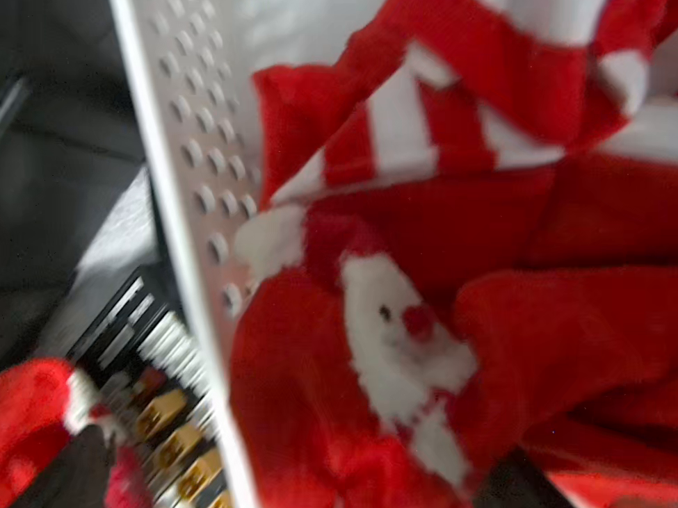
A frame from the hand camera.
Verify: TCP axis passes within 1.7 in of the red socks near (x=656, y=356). No
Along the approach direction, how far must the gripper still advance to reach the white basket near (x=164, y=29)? About 10.3 cm along the axis.
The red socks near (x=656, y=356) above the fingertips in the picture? Yes.
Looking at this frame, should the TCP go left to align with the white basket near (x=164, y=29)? Yes
